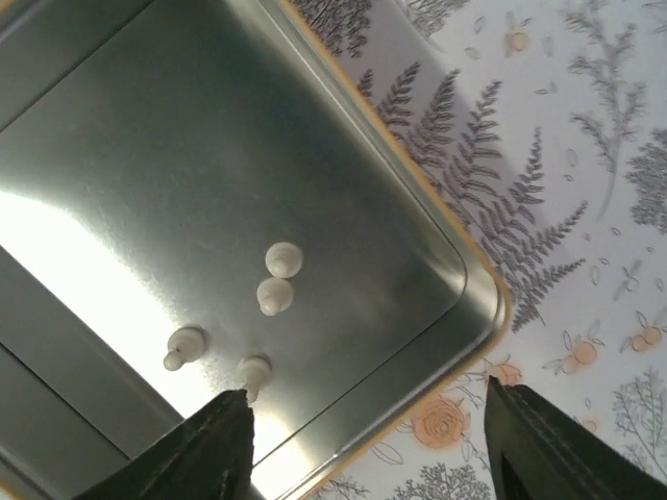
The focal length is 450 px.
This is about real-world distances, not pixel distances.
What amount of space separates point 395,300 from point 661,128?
151 mm

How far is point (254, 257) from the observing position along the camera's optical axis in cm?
20.3

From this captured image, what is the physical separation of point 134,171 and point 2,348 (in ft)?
0.32

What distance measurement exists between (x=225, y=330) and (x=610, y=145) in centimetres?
19.9

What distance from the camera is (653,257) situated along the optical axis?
21.0 centimetres

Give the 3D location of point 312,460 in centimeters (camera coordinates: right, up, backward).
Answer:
(-1.0, -10.0, -21.3)

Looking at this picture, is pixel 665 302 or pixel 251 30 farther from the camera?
pixel 665 302

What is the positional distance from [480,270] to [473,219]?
0.137 ft

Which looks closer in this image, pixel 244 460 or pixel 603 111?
pixel 244 460

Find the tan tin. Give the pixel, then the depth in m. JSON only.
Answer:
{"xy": [115, 136], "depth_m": 0.193}

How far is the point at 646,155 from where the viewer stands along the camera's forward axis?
201mm

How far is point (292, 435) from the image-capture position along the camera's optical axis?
0.22m

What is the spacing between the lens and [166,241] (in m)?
0.20

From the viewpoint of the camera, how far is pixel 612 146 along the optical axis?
20.0 cm

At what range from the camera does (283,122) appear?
0.638 feet

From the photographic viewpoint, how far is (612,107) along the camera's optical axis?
19.7 cm

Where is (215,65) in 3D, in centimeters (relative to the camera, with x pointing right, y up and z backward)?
(-4.9, 7.7, -19.0)
